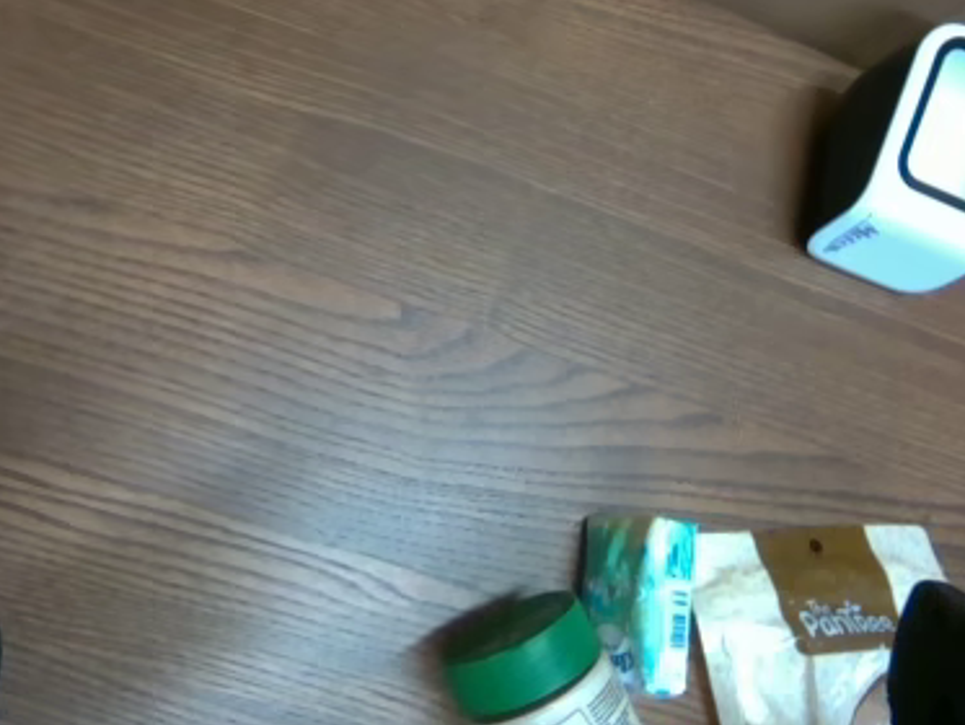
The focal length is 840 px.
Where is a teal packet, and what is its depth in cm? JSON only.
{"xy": [640, 547], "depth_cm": 37.8}
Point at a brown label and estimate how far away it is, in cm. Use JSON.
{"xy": [824, 565], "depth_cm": 43.9}
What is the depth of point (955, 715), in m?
0.082
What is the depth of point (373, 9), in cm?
45.9
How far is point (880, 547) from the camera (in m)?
0.452
